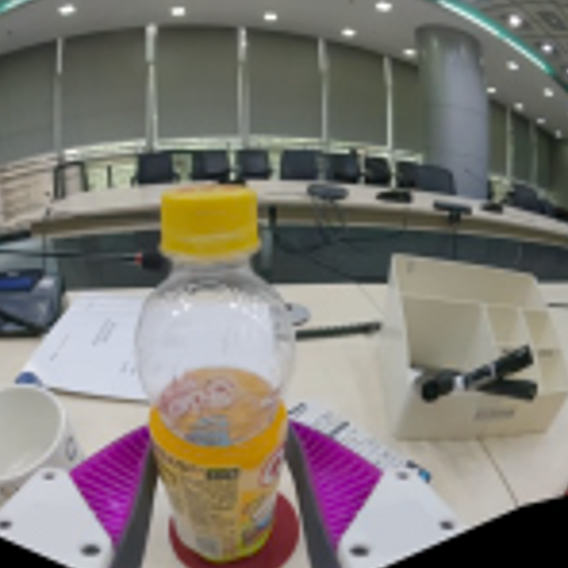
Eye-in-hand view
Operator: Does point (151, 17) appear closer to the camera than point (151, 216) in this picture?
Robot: no
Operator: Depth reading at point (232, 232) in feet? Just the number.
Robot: 0.3
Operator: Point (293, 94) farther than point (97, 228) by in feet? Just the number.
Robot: 11.2
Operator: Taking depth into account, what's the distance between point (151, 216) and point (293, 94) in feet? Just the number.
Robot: 14.5
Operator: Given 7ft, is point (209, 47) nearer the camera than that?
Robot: no
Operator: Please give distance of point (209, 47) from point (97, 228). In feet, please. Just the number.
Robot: 14.0
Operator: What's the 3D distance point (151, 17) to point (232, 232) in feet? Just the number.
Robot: 16.7
